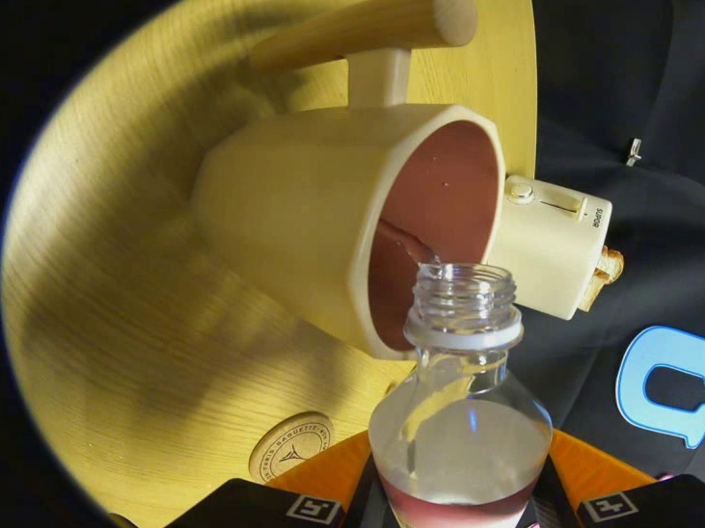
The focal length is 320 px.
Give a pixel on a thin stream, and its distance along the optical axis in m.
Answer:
(417,249), 0.127 m

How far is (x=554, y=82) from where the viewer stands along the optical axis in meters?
0.681

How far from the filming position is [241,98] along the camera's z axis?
117 millimetres

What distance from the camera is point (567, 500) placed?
0.162 feet

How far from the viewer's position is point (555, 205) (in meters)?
0.328

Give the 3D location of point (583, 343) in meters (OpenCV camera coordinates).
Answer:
(0.485, 0.194, 0.522)

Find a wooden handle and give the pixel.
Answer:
(368, 24)

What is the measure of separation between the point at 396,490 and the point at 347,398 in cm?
18.7

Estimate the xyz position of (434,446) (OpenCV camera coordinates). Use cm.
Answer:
(2.0, 6.1, 7.6)

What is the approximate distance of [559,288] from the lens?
0.356 meters

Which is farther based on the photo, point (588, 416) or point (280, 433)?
point (588, 416)

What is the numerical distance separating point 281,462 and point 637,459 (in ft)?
2.221

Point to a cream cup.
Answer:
(302, 215)

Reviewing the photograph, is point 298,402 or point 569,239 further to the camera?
point 569,239

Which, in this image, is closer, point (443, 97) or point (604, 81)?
point (443, 97)

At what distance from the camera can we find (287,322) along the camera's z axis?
0.191m

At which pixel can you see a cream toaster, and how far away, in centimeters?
(556, 243), 31.2 centimeters

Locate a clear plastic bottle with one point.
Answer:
(462, 418)

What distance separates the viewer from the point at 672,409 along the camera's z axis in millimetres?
329

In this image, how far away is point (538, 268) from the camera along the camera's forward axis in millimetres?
353

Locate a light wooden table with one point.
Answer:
(129,321)

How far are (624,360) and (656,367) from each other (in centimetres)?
8.6

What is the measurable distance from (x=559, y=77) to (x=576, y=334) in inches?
34.63
